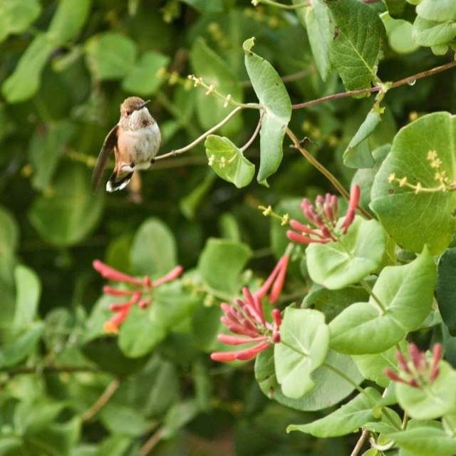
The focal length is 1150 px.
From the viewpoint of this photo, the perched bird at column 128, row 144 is 31 inches away.
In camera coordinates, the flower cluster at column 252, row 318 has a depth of 29 inches.
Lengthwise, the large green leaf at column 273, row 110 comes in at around 4 inches.
